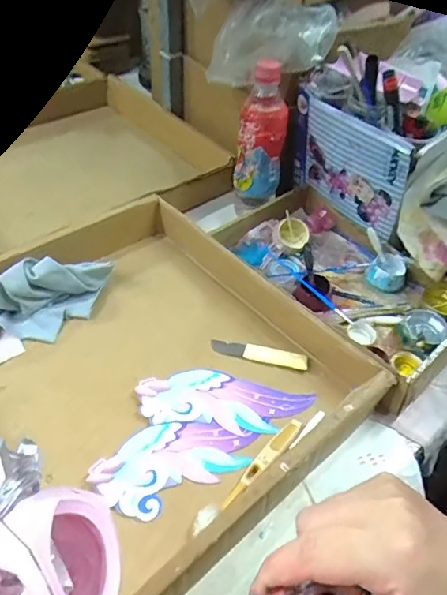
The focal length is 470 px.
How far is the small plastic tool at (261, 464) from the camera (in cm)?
42.4
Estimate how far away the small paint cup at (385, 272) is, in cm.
59.7
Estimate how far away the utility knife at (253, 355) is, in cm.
51.3
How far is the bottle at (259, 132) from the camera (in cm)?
59.8
